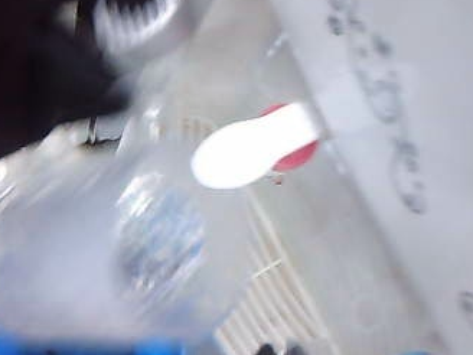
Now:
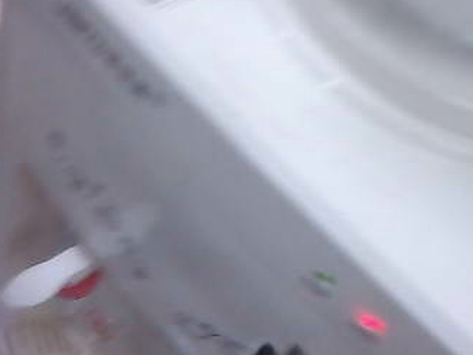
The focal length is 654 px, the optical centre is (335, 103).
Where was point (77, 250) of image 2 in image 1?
[297, 109]
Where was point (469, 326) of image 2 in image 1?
out of view
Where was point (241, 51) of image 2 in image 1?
out of view
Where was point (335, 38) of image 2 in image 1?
out of view
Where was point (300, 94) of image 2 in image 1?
out of view
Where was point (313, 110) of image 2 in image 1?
out of view
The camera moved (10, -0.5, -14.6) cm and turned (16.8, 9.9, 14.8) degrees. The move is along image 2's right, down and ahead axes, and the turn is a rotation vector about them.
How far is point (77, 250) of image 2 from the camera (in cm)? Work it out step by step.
In image 1: (297, 109)
Lens distortion: small
With the camera's turn undone = (297, 109) rotated by (-16.8, -9.9, -14.8) degrees = (206, 334)
Parallax in x = 206 − 77 = 129 px
Pixels from centre = 206 − 335 = -129 px
Depth = (focal length × move right − pixels from centre × move ahead) / parallax = (654 × 10 − (-129) × (-14.6)) / 129 = (6540 − 1883.4) / 129 = 4656.6 / 129 = 36.1 cm
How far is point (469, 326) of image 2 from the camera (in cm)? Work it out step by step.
In image 1: out of view, so can't triangulate
Estimated depth ≈ 22.7 cm
